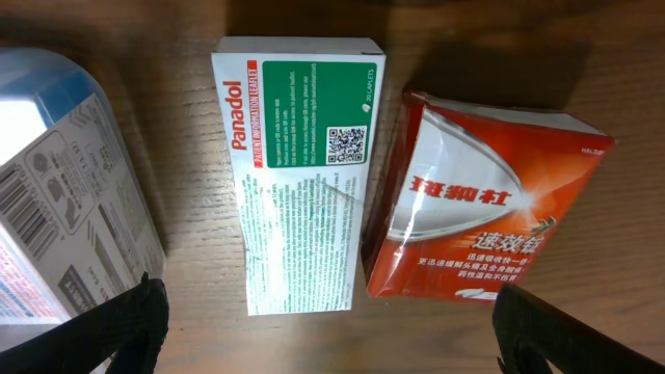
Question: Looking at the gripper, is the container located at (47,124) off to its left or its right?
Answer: Left

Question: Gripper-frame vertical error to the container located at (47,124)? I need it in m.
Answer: 0.048m up

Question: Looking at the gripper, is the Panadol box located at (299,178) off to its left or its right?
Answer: Left

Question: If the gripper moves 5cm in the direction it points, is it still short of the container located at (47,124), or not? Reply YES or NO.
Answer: NO

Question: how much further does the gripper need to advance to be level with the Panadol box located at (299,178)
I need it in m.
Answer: 0.035m

